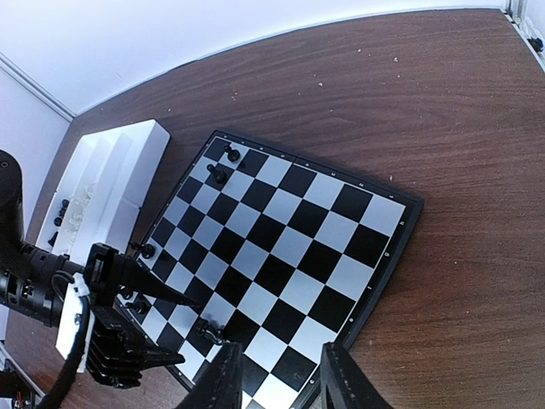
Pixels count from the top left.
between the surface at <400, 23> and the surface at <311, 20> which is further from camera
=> the surface at <311, 20>
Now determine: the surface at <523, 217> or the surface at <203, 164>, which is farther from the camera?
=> the surface at <203, 164>
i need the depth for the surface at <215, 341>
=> 25.3 cm
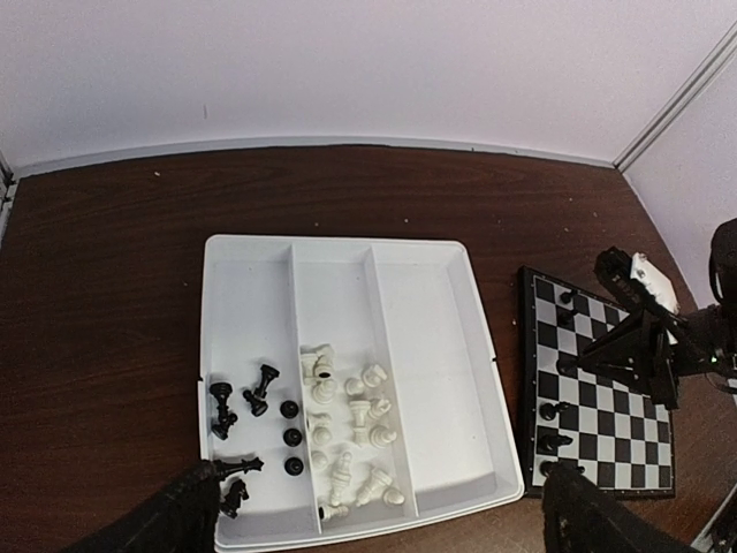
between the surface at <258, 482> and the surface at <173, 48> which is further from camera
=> the surface at <173, 48>
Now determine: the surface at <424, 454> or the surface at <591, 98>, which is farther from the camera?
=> the surface at <591, 98>
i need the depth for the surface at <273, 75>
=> 41.0 cm
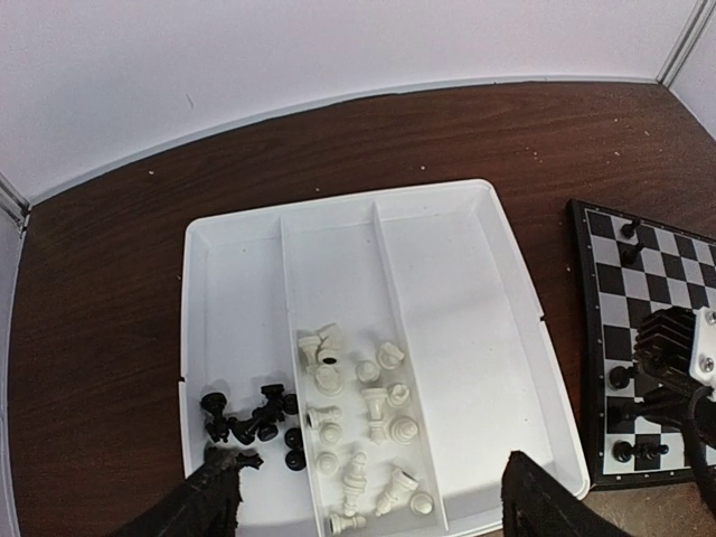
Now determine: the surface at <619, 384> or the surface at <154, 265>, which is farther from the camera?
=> the surface at <154, 265>
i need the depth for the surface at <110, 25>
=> 26.5 cm
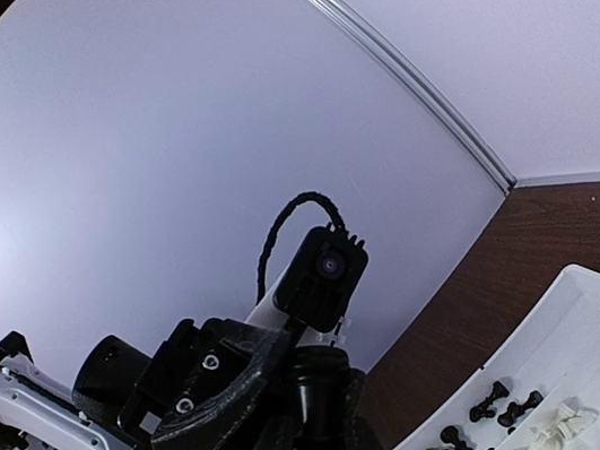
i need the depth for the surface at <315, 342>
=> 19.6 cm
